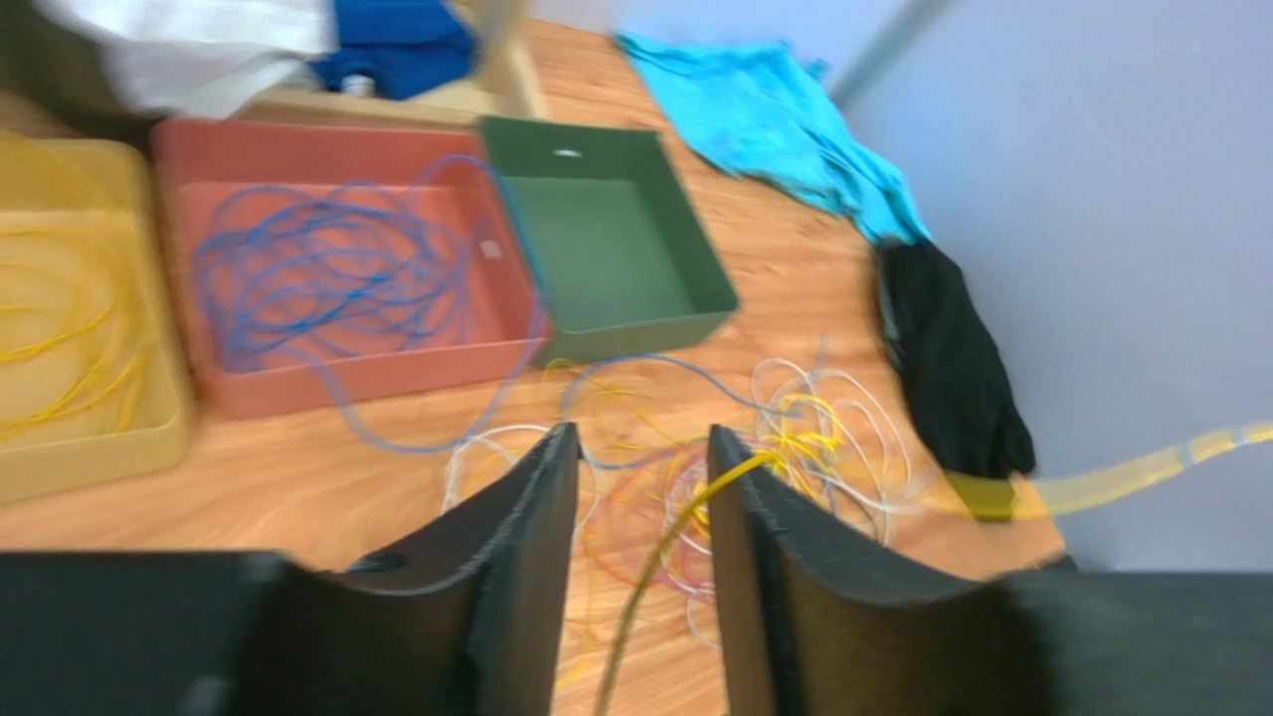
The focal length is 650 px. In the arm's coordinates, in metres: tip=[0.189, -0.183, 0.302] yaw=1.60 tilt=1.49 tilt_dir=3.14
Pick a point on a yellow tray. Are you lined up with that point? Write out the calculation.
Yellow tray: at (55, 458)
Where the gripper would land if it went straight down: (412, 658)
Offset right in the picture ≈ -0.183 m
Offset up in the picture ≈ 0.059 m
Picture right, in the arm's axes = (cos(yaw), sin(yaw)) = (cos(1.60), sin(1.60)) = (-0.029, 1.000)
Picture up, in the arm's axes = (-sin(yaw), cos(yaw)) = (-1.000, -0.029)
Move = offset right × picture right + offset up × picture up = -0.183 × (-0.029, 1.000) + 0.059 × (-1.000, -0.029) = (-0.054, -0.185) m
Target = tip + move = (0.189, -0.183) + (-0.054, -0.185) = (0.135, -0.368) m
Length of the move = √((-0.054)² + (-0.185)²) = 0.193 m
Lined up (within 0.02 m)? 0.193 ≥ 0.02, so no
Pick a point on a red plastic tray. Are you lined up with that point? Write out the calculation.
Red plastic tray: at (219, 157)
Where the gripper would land if it went straight down: (412, 658)
Offset right in the picture ≈ -0.194 m
Offset up in the picture ≈ 0.283 m
Picture right, in the arm's axes = (cos(yaw), sin(yaw)) = (cos(1.60), sin(1.60)) = (-0.029, 1.000)
Picture up, in the arm's axes = (-sin(yaw), cos(yaw)) = (-1.000, -0.029)
Move = offset right × picture right + offset up × picture up = -0.194 × (-0.029, 1.000) + 0.283 × (-1.000, -0.029) = (-0.277, -0.202) m
Target = tip + move = (0.189, -0.183) + (-0.277, -0.202) = (-0.088, -0.385) m
Length of the move = √((-0.277)² + (-0.202)²) = 0.343 m
Lined up (within 0.02 m)? 0.343 ≥ 0.02, so no
